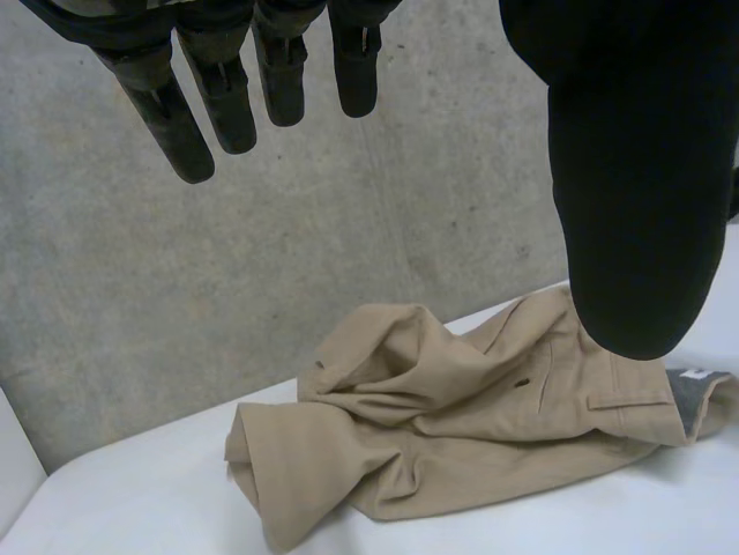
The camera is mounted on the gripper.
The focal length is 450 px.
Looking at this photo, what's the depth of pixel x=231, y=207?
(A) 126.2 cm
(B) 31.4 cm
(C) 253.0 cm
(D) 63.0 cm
D

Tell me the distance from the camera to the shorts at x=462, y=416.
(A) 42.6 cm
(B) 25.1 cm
A

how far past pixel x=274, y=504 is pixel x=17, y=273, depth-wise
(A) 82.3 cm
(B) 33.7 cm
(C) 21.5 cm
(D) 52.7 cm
C

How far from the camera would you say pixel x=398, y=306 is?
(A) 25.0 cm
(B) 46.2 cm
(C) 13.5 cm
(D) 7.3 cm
B

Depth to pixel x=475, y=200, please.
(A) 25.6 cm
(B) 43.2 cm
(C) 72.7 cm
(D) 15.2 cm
C

